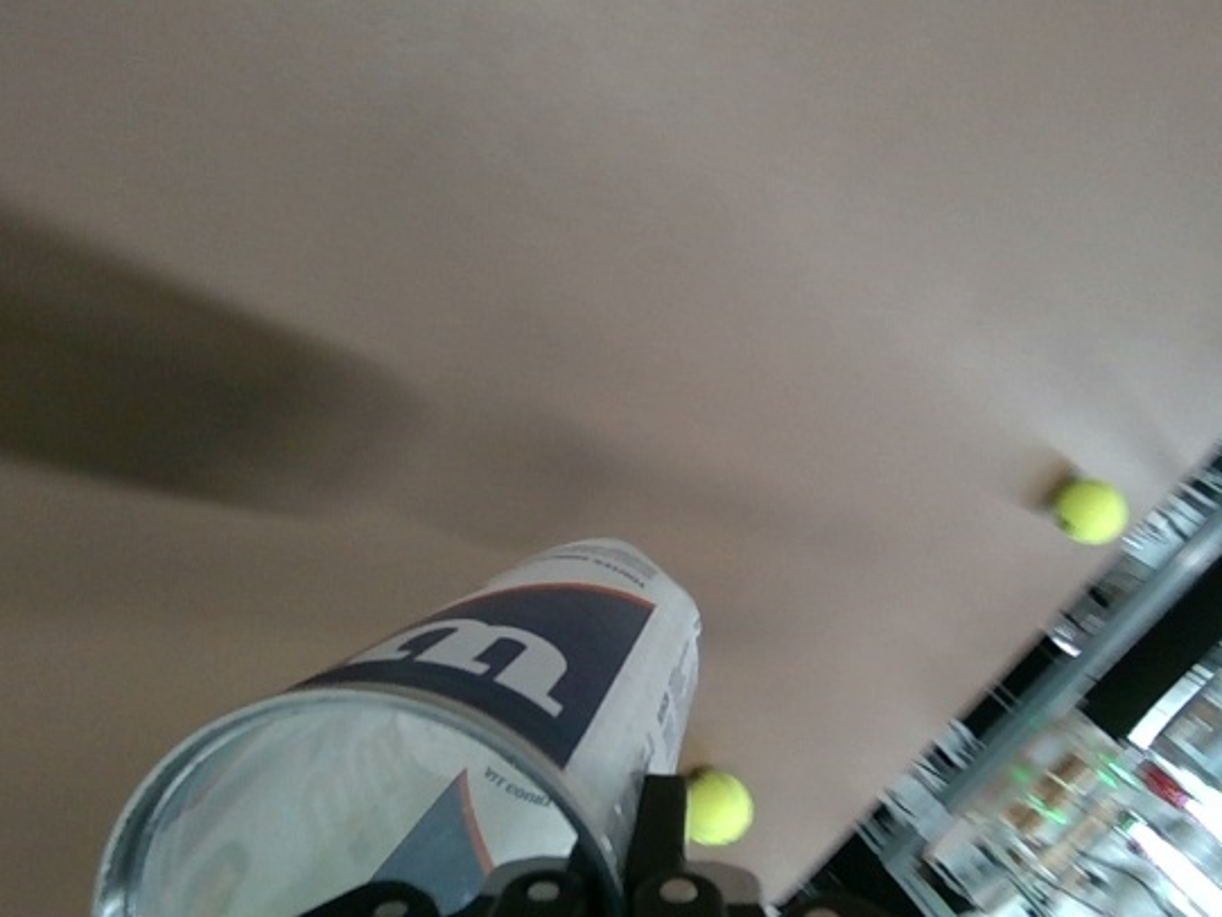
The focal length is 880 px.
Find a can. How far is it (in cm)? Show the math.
Pixel: (493, 735)
Edges: (171, 755), (639, 796)
Size in the image = √((639 − 171)² + (796 − 755)²) = 470 px
Real size ≈ 7.3 cm
Distance from the camera = focal length × real size ÷ size in the image = 880 × 7.3 ÷ 470 = 13.7 cm
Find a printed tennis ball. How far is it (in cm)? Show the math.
Pixel: (719, 802)
Edges: (720, 771), (720, 845)
Size in the image = 845 − 771 = 74 px
Real size ≈ 6.8 cm
Distance from the camera = focal length × real size ÷ size in the image = 880 × 6.8 ÷ 74 = 80.9 cm
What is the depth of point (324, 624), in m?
0.417
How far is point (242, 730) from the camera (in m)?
0.140
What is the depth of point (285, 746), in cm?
16.5
